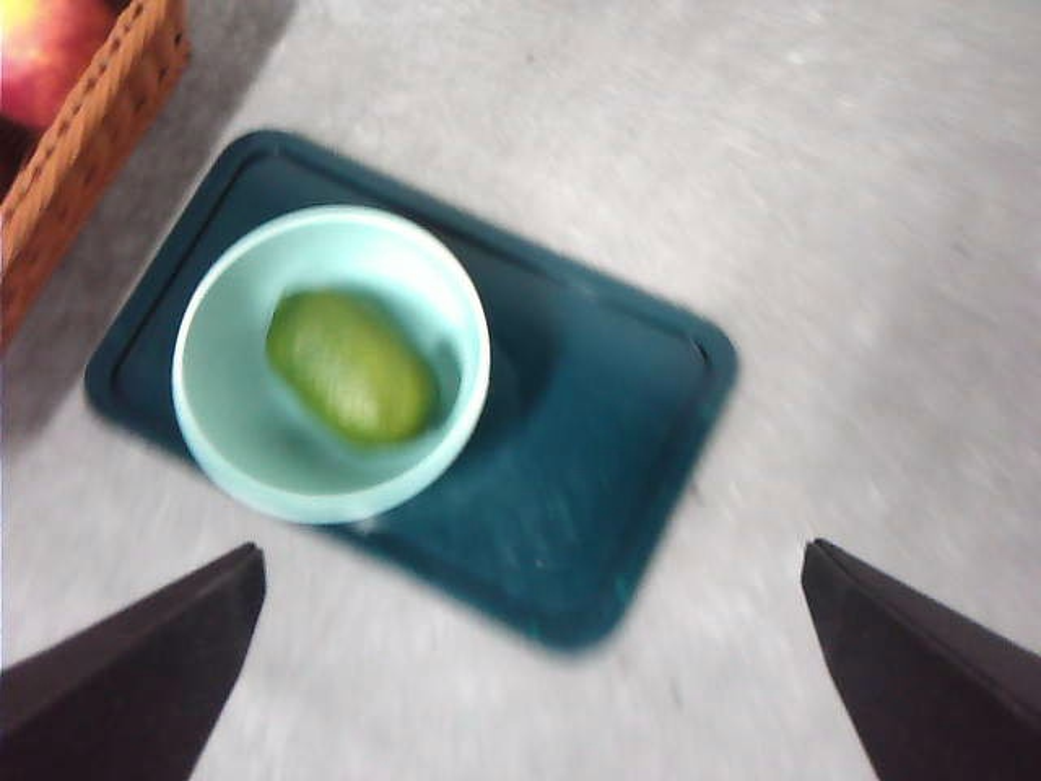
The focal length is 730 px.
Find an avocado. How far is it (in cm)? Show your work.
Location: (352, 365)
Opposite edges: (284, 299), (419, 433)
Size in the image = √((419 - 284)² + (433 - 299)²) = 190 px
Actual size ≈ 7.9 cm
Depth = focal length · actual size / size in the image = 730 · 7.9 / 190 = 30.4 cm
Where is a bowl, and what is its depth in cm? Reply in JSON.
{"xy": [228, 438], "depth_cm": 28.4}
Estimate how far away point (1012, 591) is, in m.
0.31
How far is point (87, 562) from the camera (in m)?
0.33
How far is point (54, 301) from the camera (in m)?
0.35
